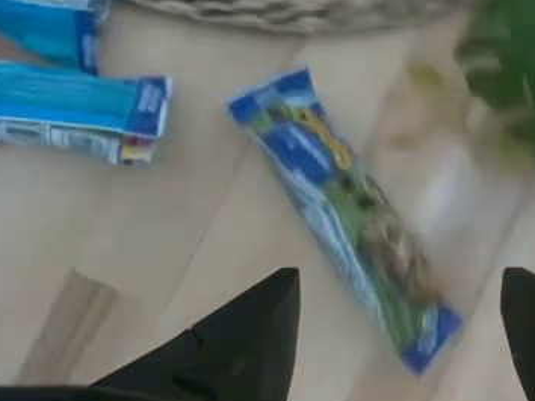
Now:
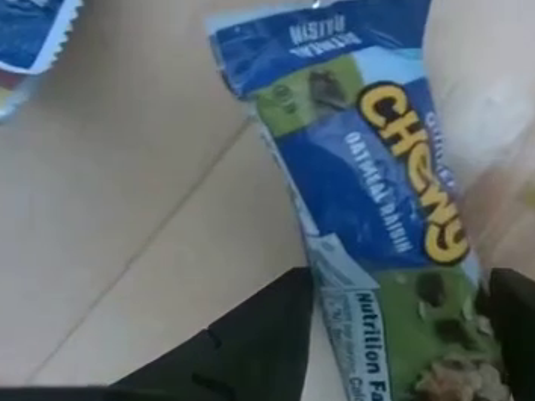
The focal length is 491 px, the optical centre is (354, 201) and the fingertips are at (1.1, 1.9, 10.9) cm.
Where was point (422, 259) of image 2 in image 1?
[337, 171]
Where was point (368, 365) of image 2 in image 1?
[336, 238]
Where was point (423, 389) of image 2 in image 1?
[365, 237]
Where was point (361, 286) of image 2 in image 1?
[320, 201]
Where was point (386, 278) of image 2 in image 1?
[327, 188]
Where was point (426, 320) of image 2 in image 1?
[353, 201]
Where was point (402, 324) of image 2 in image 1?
[345, 209]
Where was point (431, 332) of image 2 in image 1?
[358, 207]
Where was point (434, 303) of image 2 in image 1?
[352, 191]
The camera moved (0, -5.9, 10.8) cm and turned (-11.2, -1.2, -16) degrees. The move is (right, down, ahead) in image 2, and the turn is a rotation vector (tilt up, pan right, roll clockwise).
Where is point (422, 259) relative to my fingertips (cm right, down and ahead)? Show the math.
Same point in image 1: (337, 171)
Lens distortion: small
Without the rotation = (337, 171) rotated by (11.2, 1.2, 16) degrees = (370, 71)
Shift in y = 71 − 259 = -188 px
Pixels from centre = 71 − 201 = -130 px
Depth = (focal length × move down − pixels from centre × move ahead) ÷ shift = (491 × (-5.9) − (-130) × 10.8) ÷ (-188) = (-2896.9 − (-1404)) ÷ (-188) = -1492.9 ÷ (-188) = 7.9 cm
Right of the camera = (x − centre x) × depth ÷ focal length = (422 − 354) × 7.9 ÷ 491 = 1.1 cm
Down from the camera = (y − centre y) × depth ÷ focal length = (259 − 201) × 7.9 ÷ 491 = 0.9 cm
Offset = (right, down, depth) − fingertips = (1.1, 0.9, 7.9) − (1.1, 1.9, 10.9) = (0.0, -1.0, -3.0) cm
Between the fingers? no
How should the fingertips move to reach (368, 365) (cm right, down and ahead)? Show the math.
Same point in image 1: (336, 238)
Lens distortion: small
Without the rotation = (336, 238) rotated by (11.2, 1.2, 16) degrees = (350, 138)
Shift in y = 138 − 365 = -227 px
Pixels from centre = 138 − 201 = -63 px
Depth = (focal length × move down − pixels from centre × move ahead) ÷ shift = (491 × (-5.9) − (-63) × 10.8) ÷ (-227) = (-2896.9 − (-680.4)) ÷ (-227) = -2216.5 ÷ (-227) = 9.8 cm
Right of the camera = (x − centre x) × depth ÷ focal length = (368 − 354) × 9.8 ÷ 491 = 0.3 cm
Down from the camera = (y − centre y) × depth ÷ focal length = (365 − 201) × 9.8 ÷ 491 = 3.3 cm
Offset = (right, down, depth) − fingertips = (0.3, 3.3, 9.8) − (1.1, 1.9, 10.9) = (-0.8, 1.4, -1.1) cm
Between the fingers? yes
